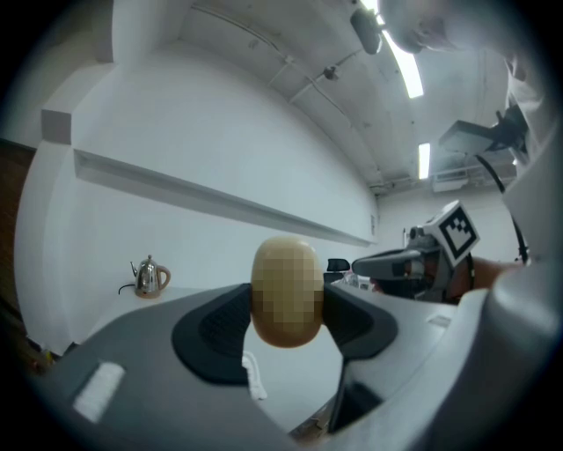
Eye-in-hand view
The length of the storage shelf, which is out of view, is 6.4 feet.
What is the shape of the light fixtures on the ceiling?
The light fixtures are long and rectangular.
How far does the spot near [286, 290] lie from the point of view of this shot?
~8.3 centimetres
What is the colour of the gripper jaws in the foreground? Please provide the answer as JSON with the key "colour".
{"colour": "black"}
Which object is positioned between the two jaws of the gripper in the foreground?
A rounded, tan-coloured object is positioned between the two jaws.
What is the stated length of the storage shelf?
The stated length of the storage shelf is 6.4 feet.
